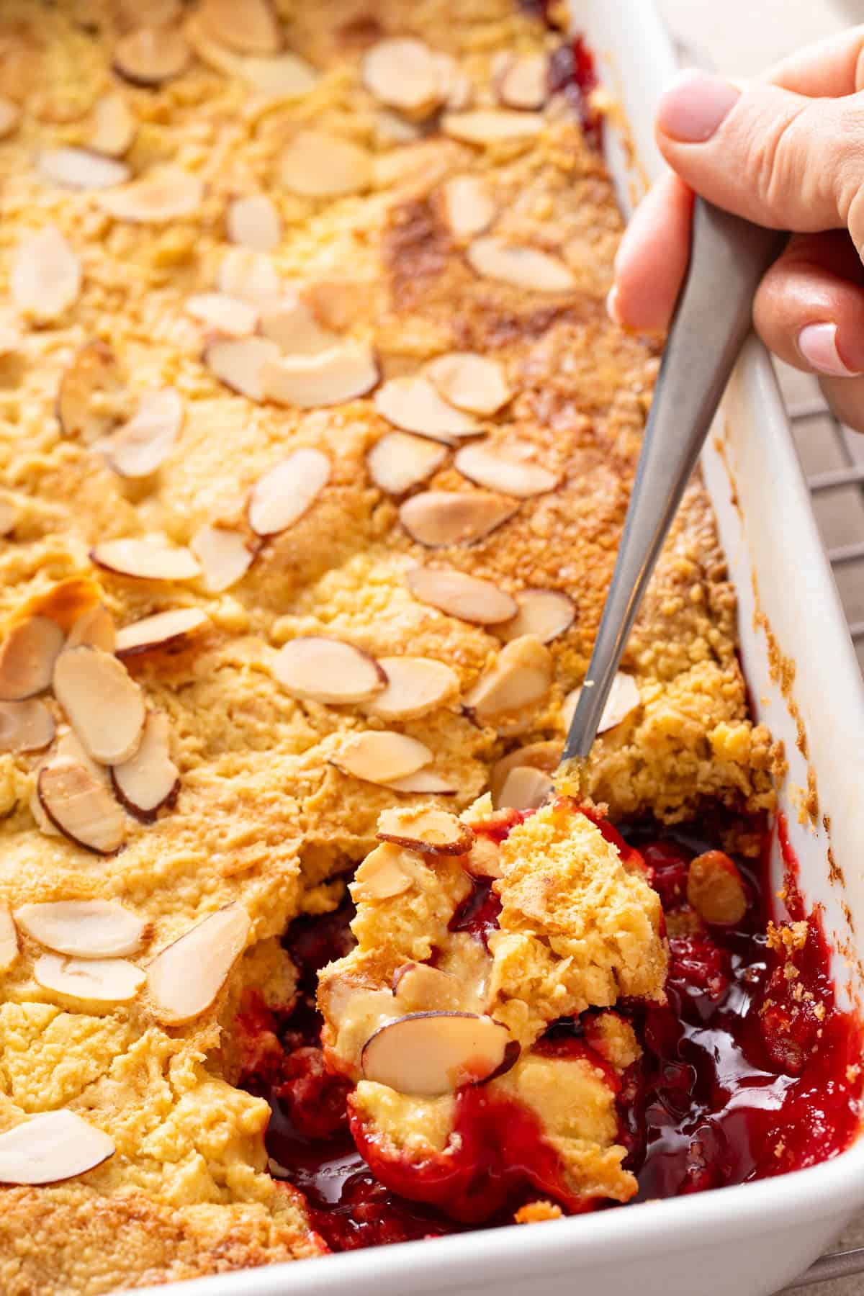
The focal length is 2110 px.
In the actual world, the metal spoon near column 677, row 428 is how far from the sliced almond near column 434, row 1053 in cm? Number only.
10.4

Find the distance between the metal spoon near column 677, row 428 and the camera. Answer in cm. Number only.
32.5

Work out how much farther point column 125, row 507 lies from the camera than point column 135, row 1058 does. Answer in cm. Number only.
5.7

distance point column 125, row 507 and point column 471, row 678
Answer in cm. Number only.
6.7

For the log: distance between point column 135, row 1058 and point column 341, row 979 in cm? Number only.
3.1

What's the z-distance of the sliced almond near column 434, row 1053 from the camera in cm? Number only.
28.6

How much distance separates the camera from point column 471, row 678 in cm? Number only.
32.8

